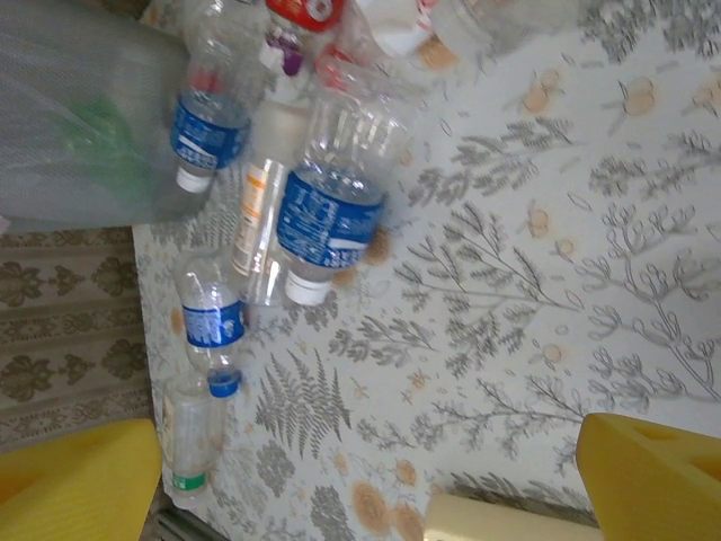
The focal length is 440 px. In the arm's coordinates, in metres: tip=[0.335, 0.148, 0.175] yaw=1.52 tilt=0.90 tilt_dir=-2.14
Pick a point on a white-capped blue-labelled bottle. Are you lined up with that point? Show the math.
White-capped blue-labelled bottle: at (328, 220)
Where the gripper would land, going straight down: (622, 334)
Offset right in the image ≈ -0.143 m
Offset up in the image ≈ 0.060 m
Image right, in the arm's axes = (cos(yaw), sin(yaw)) = (cos(1.52), sin(1.52)) = (0.051, 0.999)
Image up, in the arm's axes = (-sin(yaw), cos(yaw)) = (-0.999, 0.051)
Move = offset right × image right + offset up × image up = -0.143 × (0.051, 0.999) + 0.060 × (-0.999, 0.051) = (-0.067, -0.140) m
Target = tip + move = (0.335, 0.148) + (-0.067, -0.140) = (0.268, 0.008) m
Distance to move = √((-0.067)² + (-0.140)²) = 0.155 m
Lined up (within 0.02 m)? 0.155 ≥ 0.02, so no
